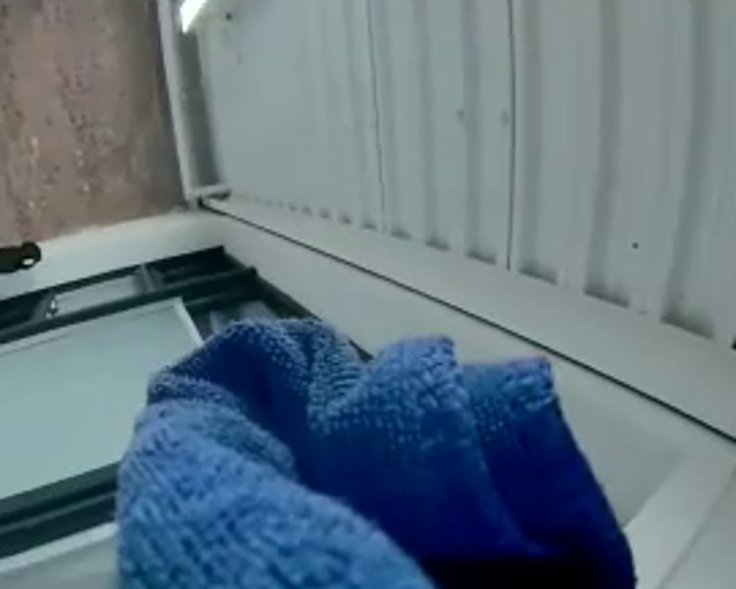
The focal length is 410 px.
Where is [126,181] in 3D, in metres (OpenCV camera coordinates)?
(-2.634, -1.284, 4.060)

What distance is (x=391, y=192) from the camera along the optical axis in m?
1.903

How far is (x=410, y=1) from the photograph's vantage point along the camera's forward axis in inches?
57.61

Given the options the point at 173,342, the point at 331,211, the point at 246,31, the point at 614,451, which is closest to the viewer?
the point at 614,451

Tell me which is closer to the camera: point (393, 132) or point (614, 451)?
point (614, 451)

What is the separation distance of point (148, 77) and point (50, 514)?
14.401ft

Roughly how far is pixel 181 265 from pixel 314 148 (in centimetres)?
197.2

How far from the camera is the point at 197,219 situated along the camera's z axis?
3801 millimetres

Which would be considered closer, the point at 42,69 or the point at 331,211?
the point at 331,211

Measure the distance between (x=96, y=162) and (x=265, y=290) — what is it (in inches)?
109.31

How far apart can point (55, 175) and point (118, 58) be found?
1.404 metres

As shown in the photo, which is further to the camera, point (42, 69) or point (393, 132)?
point (42, 69)

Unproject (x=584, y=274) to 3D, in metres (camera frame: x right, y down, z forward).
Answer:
(0.640, -0.065, 1.157)

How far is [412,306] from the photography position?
144.0cm

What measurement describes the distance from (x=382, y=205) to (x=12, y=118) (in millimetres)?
4015

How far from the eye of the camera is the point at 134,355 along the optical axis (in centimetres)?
192.9

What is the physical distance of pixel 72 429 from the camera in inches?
54.67

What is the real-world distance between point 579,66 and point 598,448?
3.249 feet

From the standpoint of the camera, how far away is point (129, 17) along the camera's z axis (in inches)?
138.91

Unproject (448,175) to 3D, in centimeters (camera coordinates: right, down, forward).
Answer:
(31.2, -45.8, 156.4)

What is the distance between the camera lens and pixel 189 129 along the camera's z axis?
418.5cm

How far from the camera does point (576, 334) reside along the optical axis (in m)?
1.034

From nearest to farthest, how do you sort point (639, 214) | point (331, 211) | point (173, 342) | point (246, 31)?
point (639, 214) → point (173, 342) → point (331, 211) → point (246, 31)
